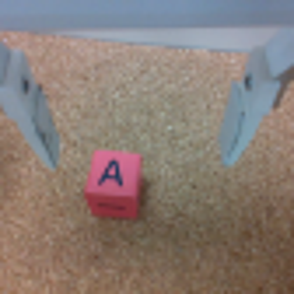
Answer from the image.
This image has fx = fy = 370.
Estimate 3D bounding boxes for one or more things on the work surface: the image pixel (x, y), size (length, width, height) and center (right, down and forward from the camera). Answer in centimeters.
1. pink letter cube: [113, 180], [3.7, 3.6, 3.6], [-2.2, 2.9, 26.9] cm

